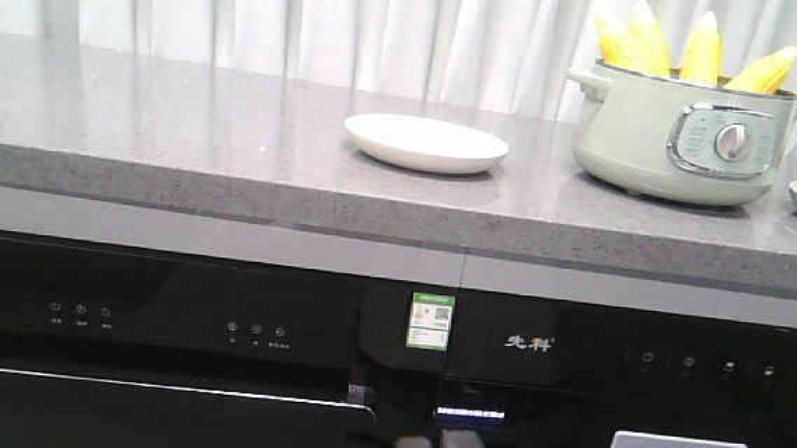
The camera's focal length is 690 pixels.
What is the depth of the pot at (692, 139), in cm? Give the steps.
Physical size ≈ 22.9 cm
Endpoints: (578, 121), (781, 154)
Apparent size = sqrt((781 - 578)^2 + (154 - 121)^2) = 206 px
Depth = focal length * physical size / apparent size = 690 * 22.9 / 206 = 76.7 cm
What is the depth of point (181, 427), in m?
0.766
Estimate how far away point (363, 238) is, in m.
0.687
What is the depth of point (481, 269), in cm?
71.3
